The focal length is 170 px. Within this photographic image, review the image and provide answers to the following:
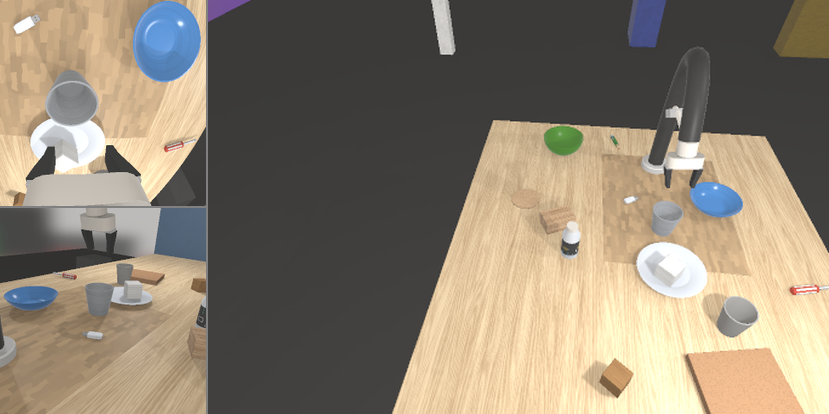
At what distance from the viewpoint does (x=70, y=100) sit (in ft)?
1.023

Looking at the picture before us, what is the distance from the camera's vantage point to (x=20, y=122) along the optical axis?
1.089 feet

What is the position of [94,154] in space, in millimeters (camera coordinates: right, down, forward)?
(-20, 131, 410)

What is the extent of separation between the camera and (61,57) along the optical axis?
0.279m

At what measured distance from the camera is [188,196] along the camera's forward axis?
1468 mm

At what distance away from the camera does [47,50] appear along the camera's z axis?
26.8cm

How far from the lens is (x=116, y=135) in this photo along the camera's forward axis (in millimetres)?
406

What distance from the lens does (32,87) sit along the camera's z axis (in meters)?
0.296

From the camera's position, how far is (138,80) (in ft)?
1.107

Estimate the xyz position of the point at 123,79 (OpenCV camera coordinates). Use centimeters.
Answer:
(4.2, -4.7, 32.9)

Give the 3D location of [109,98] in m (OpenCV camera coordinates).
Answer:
(0.015, -0.009, 0.346)

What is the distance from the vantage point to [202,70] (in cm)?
35.9
